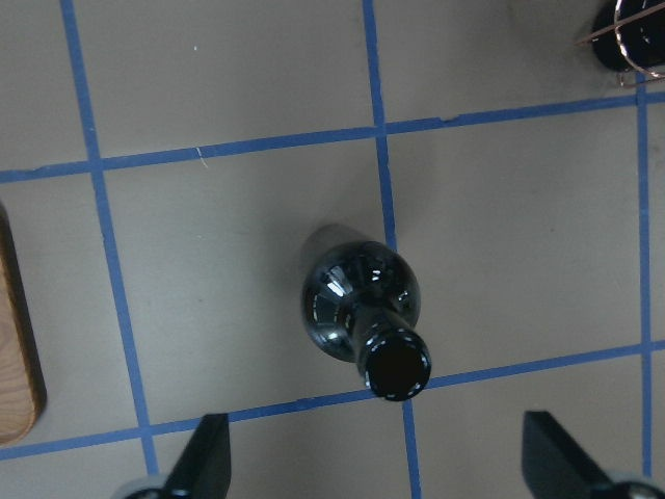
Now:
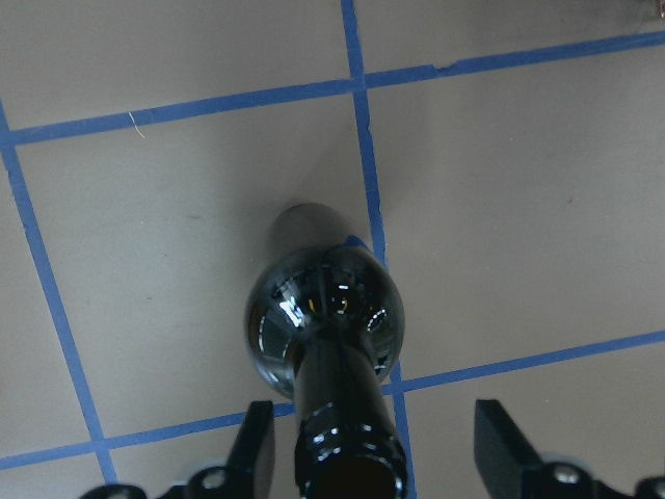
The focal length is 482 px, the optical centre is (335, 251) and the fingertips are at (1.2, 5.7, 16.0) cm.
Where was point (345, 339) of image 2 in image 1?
[380, 301]
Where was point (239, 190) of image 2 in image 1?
[280, 212]
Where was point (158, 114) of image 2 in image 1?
[220, 150]
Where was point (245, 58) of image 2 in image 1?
[291, 108]
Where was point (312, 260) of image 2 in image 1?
[350, 252]
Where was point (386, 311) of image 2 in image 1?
[407, 294]
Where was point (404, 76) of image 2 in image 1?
[417, 125]
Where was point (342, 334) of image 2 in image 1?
[377, 298]
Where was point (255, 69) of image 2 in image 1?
[298, 116]
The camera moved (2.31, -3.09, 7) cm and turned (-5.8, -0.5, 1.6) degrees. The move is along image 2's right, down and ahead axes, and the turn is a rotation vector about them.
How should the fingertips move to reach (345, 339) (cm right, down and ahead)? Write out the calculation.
Match in image 1: (380, 301)
Lens distortion: small
Corrected for the turn = (380, 301) rotated by (5.8, 0.5, -1.6) degrees = (385, 251)
Disparity in y = 251 - 339 = -88 px
Pixels from centre = 251 - 251 = 0 px
Depth = (focal length · move down - pixels from centre · move ahead) / disparity = (482 · (-3.09) - 0 · 7) / (-88) = (-1489.38 - 0) / (-88) = -1489.38 / (-88) = 16.9 cm
Right of the camera = (x - centre x) · depth / focal length = (345 - 335) · 16.9 / 482 = 0.4 cm
Down from the camera = (y - centre y) · depth / focal length = (339 - 251) · 16.9 / 482 = 3.1 cm
Offset = (right, down, depth) - fingertips = (0.4, 3.1, 16.9) - (1.2, 5.7, 16.0) = (-0.8, -2.6, 0.9) cm
Is that point where the fingertips would close? no
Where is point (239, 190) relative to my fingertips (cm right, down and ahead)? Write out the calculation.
Match in image 1: (280, 212)
Lens distortion: small
Corrected for the turn = (280, 212) rotated by (5.8, 0.5, -1.6) degrees = (282, 164)
Disparity in x = 282 - 239 = 43 px
Pixels from centre = 282 - 335 = -53 px
Depth = (focal length · move right - pixels from centre · move ahead) / disparity = (482 · 2.31 - (-53) · 7) / 43 = (1113.42 - (-371)) / 43 = 1484.42 / 43 = 34.5 cm
Right of the camera = (x - centre x) · depth / focal length = (239 - 335) · 34.5 / 482 = -6.9 cm
Down from the camera = (y - centre y) · depth / focal length = (190 - 251) · 34.5 / 482 = -4.4 cm
Offset = (right, down, depth) - fingertips = (-6.9, -4.4, 34.5) - (1.2, 5.7, 16.0) = (-8.1, -10.1, 18.5) cm
Is that point where the fingertips would close? no
